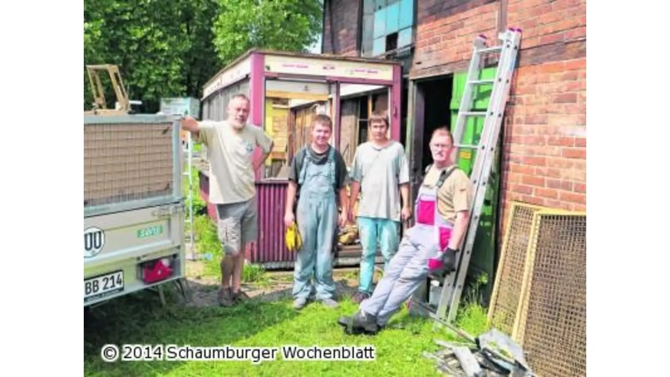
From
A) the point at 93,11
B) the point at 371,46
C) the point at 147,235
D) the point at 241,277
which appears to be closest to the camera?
the point at 147,235

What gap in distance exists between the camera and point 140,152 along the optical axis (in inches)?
161

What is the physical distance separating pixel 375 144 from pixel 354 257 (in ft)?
6.99

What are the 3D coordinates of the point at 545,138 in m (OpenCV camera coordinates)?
(1.74, -0.42, 4.52)

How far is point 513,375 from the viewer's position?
148 inches

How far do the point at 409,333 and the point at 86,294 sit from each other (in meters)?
2.53

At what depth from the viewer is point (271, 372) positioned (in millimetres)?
3889

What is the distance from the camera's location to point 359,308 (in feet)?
16.6

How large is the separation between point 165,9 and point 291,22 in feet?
21.2

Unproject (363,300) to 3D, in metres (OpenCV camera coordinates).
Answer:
(0.26, 1.02, 4.95)

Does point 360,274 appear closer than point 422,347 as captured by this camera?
No

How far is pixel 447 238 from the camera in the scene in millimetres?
4484

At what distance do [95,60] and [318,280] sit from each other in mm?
3055

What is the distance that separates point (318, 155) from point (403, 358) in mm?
2065

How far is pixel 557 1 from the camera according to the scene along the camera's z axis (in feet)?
14.4

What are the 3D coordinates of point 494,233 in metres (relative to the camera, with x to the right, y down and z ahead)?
(1.48, 0.42, 5.07)

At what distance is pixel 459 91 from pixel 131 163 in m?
3.30

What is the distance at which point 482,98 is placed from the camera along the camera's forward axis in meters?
5.23

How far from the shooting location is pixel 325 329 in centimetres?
470

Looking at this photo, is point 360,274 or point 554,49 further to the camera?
point 360,274

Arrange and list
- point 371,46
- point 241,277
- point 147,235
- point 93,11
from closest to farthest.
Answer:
point 147,235
point 93,11
point 241,277
point 371,46

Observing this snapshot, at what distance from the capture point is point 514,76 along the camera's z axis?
486cm

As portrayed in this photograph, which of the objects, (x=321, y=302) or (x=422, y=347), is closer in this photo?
(x=422, y=347)
